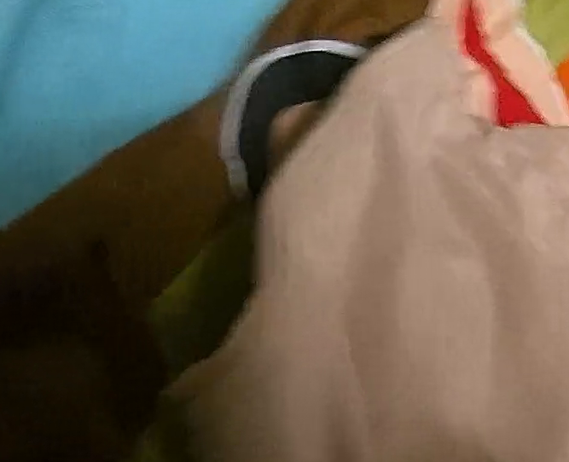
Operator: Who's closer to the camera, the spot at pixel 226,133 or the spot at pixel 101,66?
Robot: Closer: the spot at pixel 101,66
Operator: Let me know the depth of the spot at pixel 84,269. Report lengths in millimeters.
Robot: 132 millimetres from the camera.
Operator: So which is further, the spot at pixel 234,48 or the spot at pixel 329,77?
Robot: I'd go with the spot at pixel 329,77.
